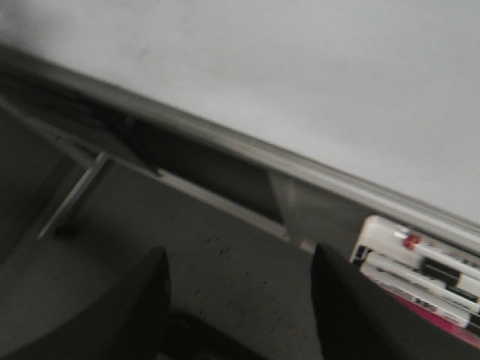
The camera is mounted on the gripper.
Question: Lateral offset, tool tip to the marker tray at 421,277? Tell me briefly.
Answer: 0.172 metres to the right, more or less.

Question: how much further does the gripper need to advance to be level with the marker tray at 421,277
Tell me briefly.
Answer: 0.195 metres forward.

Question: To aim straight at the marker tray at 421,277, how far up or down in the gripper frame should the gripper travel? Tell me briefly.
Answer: A correction of 0.147 metres down.

